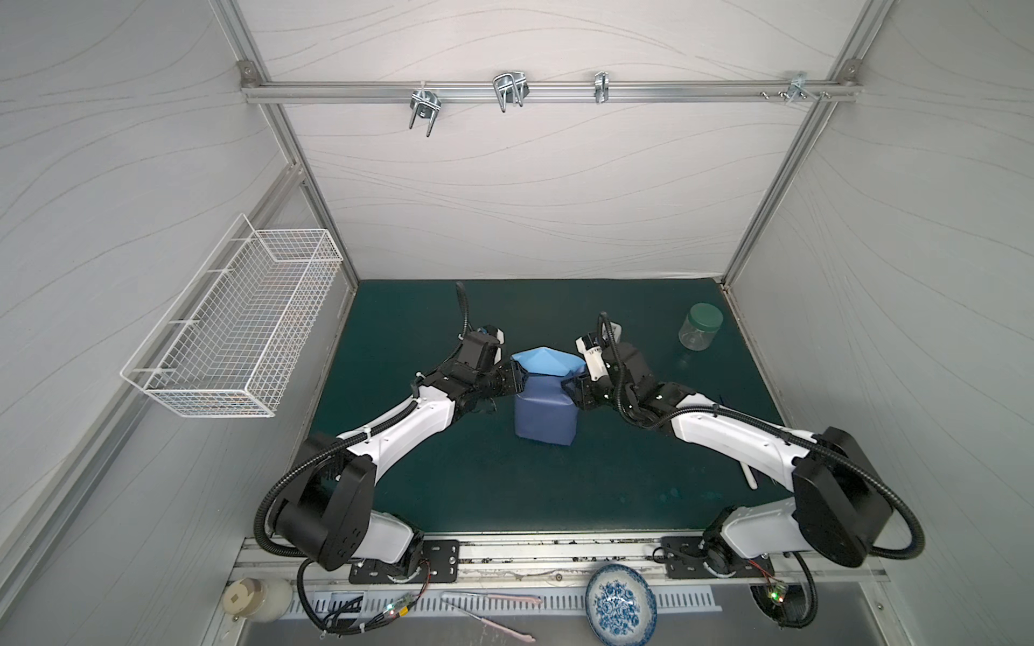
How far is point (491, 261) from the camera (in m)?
1.254
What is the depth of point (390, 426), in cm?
50.7
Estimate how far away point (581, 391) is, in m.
0.757
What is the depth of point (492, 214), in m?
1.102
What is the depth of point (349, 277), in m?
1.229
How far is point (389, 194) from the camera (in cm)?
103.5
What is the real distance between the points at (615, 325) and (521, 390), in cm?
40.1
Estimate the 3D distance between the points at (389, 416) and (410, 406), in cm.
3.0
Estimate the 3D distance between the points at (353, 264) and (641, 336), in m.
0.893
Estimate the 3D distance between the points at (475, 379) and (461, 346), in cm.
6.3
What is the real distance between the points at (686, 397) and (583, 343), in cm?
23.2
